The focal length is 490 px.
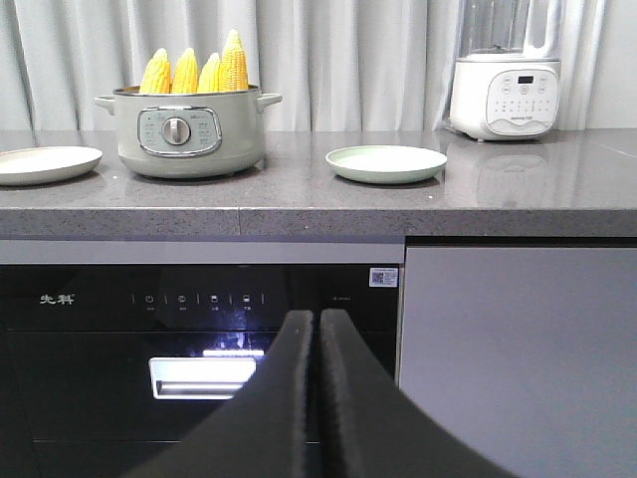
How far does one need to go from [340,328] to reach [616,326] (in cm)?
75.5

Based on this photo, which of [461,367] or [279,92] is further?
[279,92]

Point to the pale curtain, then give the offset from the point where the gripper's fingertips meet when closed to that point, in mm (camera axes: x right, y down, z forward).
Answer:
(347,60), offset (70, -429, 1082)

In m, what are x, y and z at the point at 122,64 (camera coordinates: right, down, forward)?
(-0.488, -0.400, 1.237)

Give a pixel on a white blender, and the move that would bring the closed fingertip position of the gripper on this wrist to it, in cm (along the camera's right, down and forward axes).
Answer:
[505, 89], offset (37.8, -30.6, 89.1)

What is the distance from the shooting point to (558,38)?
102.3cm

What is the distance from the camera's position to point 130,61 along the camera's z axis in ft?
4.047

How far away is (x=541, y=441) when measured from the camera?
799mm

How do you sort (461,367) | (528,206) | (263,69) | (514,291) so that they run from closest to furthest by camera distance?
(528,206) → (514,291) → (461,367) → (263,69)

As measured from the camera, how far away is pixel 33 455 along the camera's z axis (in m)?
0.832

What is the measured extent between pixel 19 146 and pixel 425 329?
935 mm

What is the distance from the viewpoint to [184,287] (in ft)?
2.356

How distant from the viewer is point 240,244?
2.262 ft

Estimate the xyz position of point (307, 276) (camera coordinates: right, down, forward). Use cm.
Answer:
(-1.7, 7.4, 70.8)

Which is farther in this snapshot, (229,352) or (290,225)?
(229,352)

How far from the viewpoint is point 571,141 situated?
42.38 inches

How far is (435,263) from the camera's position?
2.273ft

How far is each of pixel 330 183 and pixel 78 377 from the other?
49.7cm

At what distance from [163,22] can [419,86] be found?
638 mm
